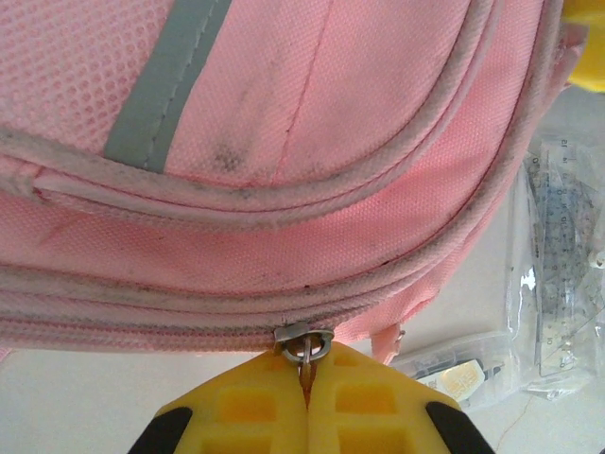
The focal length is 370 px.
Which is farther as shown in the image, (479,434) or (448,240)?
(448,240)

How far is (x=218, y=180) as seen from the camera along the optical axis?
0.065 m

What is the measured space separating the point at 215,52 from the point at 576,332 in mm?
308

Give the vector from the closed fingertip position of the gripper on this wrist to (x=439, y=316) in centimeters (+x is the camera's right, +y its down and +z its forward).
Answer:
(8.2, 2.0, 13.4)

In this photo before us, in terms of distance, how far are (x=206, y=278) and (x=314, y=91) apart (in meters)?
0.042

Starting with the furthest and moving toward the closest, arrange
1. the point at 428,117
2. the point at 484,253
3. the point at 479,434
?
1. the point at 484,253
2. the point at 428,117
3. the point at 479,434

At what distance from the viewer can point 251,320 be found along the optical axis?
74 mm

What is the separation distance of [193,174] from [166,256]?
0.017m

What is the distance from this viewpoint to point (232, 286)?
2.88 inches

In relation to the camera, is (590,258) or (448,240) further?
(590,258)

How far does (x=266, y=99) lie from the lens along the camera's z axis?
68 millimetres

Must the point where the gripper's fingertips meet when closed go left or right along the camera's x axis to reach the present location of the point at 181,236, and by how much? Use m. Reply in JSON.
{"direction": "left", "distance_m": 0.024}

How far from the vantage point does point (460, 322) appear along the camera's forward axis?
0.763 ft

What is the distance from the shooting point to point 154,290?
2.72 inches

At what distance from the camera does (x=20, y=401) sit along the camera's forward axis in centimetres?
16.3

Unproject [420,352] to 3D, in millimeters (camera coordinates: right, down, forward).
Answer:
(71, 76, 224)

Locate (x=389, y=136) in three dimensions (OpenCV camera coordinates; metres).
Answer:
(0.018, -0.019, 0.077)

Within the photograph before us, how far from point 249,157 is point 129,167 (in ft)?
0.066

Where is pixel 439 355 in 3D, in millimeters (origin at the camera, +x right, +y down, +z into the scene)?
(83, 79, 226)

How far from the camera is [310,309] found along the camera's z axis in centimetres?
7.7

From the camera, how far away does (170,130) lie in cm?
6.3

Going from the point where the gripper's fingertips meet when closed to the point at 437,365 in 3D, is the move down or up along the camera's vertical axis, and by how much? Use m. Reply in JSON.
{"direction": "down", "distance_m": 0.048}

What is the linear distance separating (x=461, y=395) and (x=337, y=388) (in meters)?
0.186

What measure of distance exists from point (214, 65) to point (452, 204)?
0.060 metres

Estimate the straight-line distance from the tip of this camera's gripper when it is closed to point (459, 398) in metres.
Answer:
0.168

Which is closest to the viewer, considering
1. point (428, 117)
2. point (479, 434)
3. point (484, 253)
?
point (479, 434)

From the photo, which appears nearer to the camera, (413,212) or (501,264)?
(413,212)
